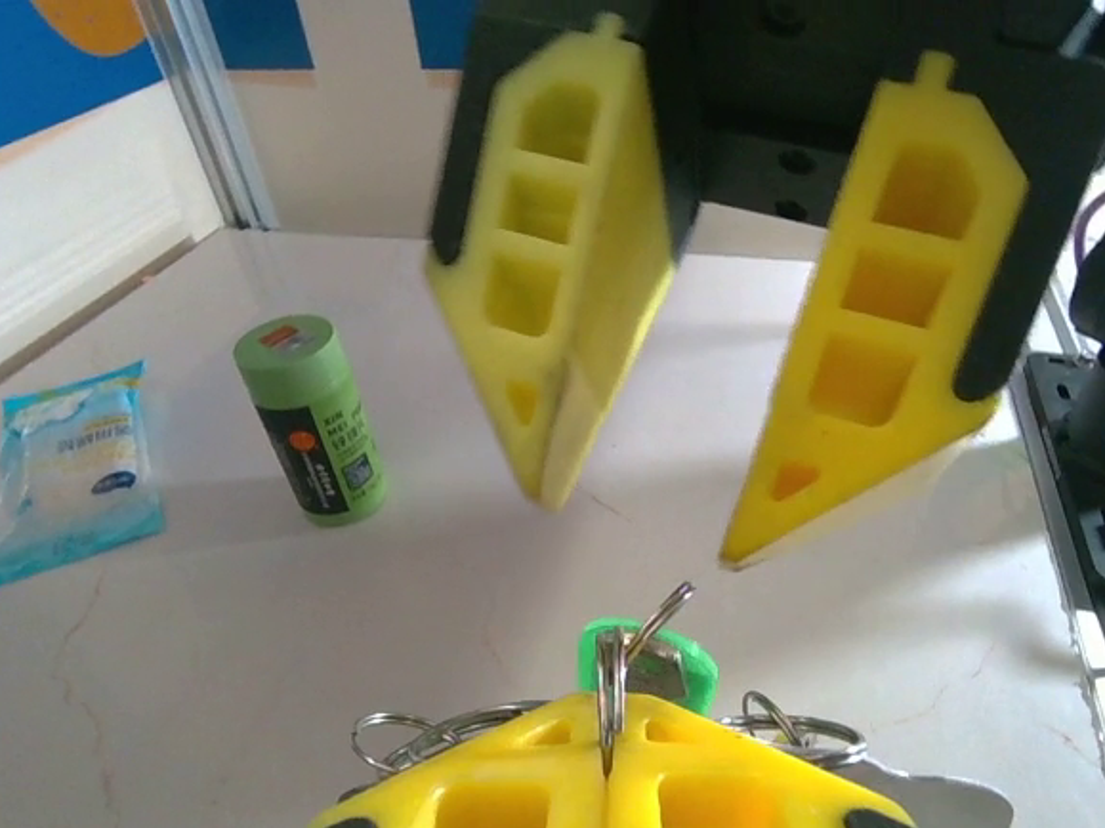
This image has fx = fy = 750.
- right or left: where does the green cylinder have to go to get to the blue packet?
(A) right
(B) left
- (B) left
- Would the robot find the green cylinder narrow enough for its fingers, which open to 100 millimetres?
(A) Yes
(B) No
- (A) Yes
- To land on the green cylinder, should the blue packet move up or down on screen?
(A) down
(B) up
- (B) up
